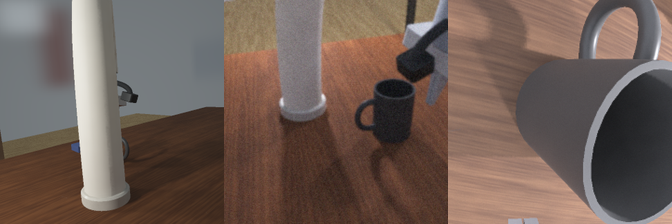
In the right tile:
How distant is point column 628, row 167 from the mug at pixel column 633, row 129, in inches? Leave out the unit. 0.9
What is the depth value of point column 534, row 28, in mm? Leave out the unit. 153
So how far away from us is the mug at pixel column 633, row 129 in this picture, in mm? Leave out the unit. 150
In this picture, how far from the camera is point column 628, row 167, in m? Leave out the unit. 0.138
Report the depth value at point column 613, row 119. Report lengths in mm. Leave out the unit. 170
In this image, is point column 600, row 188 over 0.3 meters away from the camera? no
